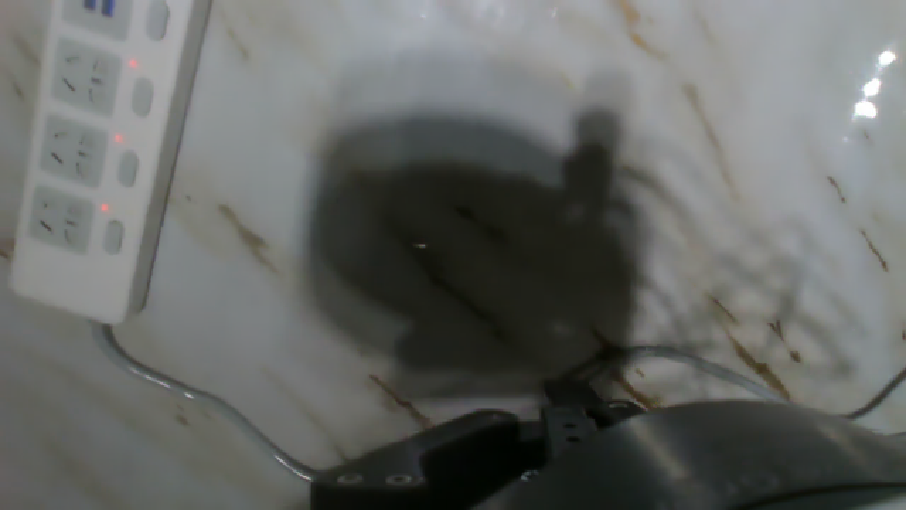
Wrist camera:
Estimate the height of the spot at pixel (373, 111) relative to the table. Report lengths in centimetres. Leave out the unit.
0.0
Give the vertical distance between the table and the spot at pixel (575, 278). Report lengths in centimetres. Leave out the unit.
0.0
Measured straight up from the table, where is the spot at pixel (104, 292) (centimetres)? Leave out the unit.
3.1
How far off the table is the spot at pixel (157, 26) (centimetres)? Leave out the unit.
3.0
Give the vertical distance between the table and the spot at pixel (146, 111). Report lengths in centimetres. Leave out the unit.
3.1
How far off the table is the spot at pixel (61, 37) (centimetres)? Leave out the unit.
3.1
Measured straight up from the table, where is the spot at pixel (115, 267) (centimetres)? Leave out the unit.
3.1
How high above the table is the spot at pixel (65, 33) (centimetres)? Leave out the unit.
3.1
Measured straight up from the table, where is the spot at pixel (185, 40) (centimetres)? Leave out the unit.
2.7
